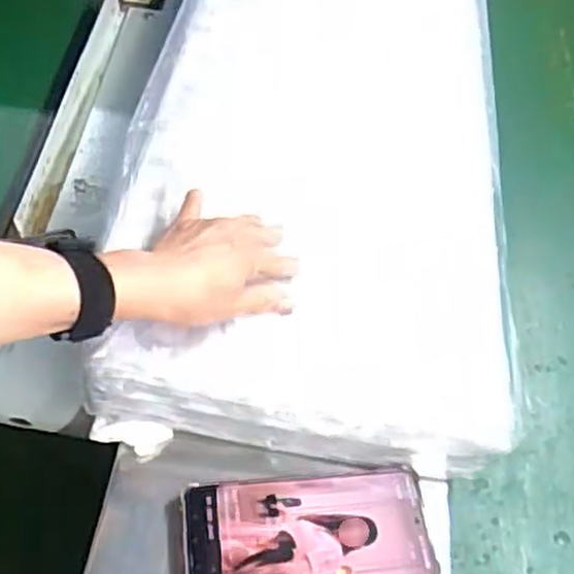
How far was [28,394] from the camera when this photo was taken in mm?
630

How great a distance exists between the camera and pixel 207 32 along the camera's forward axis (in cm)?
73.4

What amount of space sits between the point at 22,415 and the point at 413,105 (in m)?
0.466

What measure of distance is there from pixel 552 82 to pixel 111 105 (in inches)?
20.22

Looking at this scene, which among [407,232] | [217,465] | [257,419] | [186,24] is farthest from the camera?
[186,24]

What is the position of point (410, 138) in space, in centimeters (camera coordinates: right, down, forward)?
(11.5, -13.8, 69.3)

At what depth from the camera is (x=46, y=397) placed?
2.074ft

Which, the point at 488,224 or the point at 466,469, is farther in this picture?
the point at 488,224

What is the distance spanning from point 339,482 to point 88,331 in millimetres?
202

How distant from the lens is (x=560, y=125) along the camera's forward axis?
847 millimetres

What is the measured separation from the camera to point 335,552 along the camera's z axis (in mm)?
486

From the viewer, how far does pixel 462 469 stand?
0.528 metres

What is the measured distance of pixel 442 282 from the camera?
599mm

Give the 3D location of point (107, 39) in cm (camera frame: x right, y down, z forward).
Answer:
(-22.4, -30.9, 91.8)

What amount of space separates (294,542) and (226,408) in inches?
3.82

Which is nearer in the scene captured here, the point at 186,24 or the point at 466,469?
the point at 466,469

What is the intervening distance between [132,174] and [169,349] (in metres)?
0.178

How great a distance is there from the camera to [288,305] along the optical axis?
1.755 ft

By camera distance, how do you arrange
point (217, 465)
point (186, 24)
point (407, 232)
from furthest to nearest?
point (186, 24) > point (407, 232) > point (217, 465)

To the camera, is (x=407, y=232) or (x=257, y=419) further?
(x=407, y=232)

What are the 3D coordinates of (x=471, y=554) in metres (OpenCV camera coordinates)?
(0.132, 0.192, 0.539)

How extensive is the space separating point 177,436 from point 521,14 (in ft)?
3.383

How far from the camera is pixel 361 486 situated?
513mm
